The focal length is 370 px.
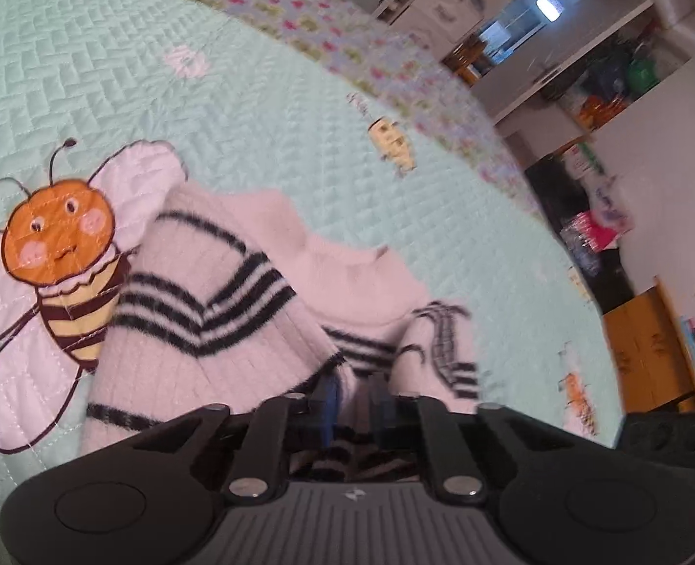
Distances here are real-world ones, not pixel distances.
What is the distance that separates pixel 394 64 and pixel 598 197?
4.799ft

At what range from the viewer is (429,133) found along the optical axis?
539 millimetres

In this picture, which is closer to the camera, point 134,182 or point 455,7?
point 134,182

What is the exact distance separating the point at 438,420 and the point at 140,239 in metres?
0.156

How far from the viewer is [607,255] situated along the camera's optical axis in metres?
1.373

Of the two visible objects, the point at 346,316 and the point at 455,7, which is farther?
the point at 455,7

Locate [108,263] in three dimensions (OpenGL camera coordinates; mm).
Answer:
(-110, 9, -142)

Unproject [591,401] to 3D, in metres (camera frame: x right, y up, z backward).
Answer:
(0.372, -0.179, -0.443)

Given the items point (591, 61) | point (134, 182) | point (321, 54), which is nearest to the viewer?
point (134, 182)

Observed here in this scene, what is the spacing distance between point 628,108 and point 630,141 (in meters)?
0.267

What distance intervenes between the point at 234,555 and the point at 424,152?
0.491m

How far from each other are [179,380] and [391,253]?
173 millimetres

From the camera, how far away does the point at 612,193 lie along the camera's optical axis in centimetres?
151.0

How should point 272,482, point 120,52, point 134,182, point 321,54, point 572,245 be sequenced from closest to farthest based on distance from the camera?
point 272,482 → point 134,182 → point 120,52 → point 321,54 → point 572,245

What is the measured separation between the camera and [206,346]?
0.438ft

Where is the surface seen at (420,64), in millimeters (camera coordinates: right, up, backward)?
(189, 577, -826)

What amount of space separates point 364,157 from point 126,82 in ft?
0.760

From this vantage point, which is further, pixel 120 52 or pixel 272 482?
pixel 120 52

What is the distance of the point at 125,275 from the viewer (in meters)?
0.146

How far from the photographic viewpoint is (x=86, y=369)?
0.115 metres

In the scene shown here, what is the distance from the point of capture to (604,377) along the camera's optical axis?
0.535m

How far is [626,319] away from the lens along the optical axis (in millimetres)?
1024

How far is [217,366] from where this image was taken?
0.133m
